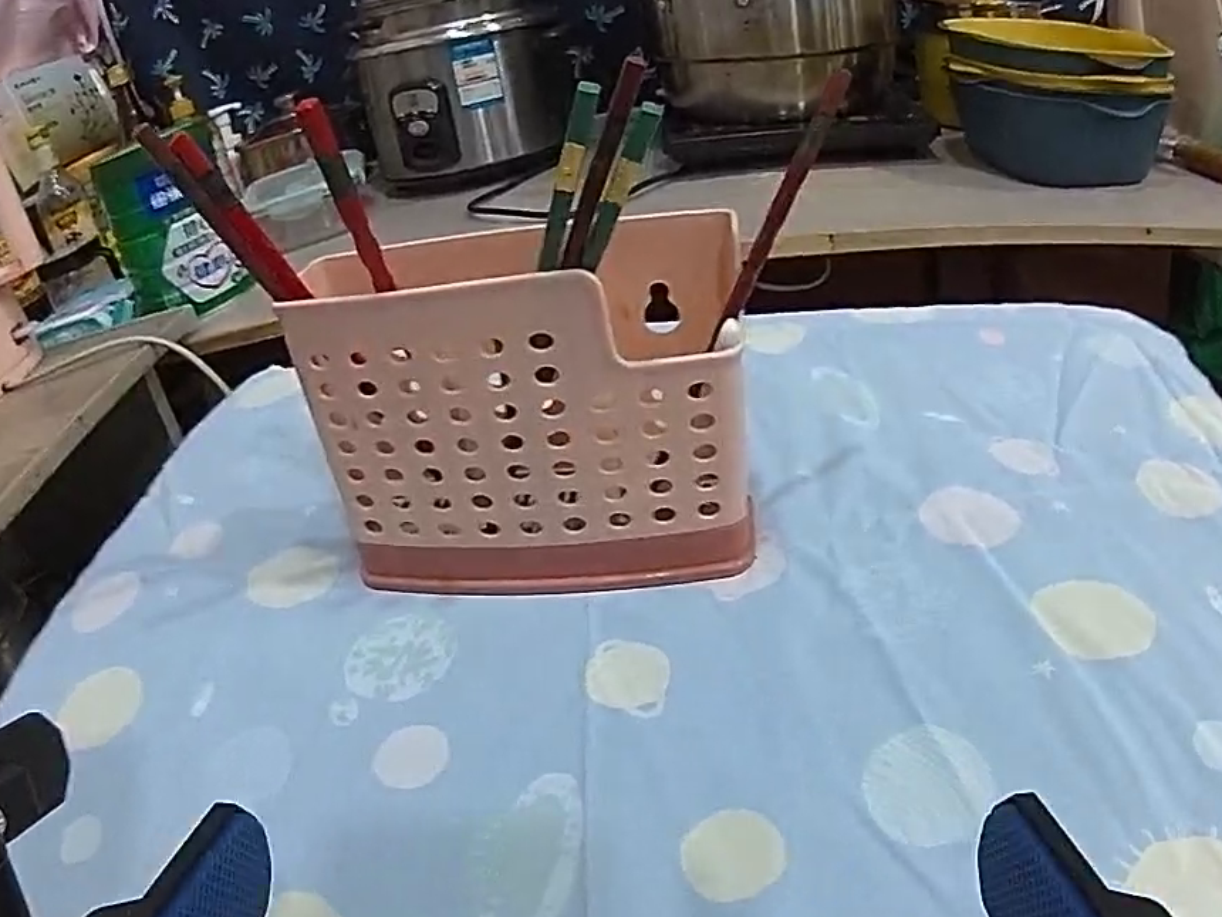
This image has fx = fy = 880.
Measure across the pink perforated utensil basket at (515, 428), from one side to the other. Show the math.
Actual size ≈ 15.9 cm
Edges: (503, 230), (535, 590)
Size in the image = sqrt((535 - 503)^2 + (590 - 230)^2) = 361 px
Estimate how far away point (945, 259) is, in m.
0.69
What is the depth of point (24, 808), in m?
0.13
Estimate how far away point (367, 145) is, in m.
1.08
